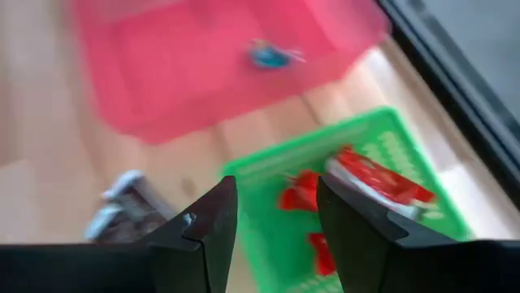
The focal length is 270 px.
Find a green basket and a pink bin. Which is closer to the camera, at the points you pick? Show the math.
Green basket: pixel (273, 228), depth ≈ 22.9 cm
Pink bin: pixel (177, 80), depth ≈ 27.7 cm
Depths: 22.9 < 27.7
Closer to the camera: green basket
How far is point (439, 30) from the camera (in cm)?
31.4
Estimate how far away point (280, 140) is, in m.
0.261
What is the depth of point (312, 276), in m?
0.210
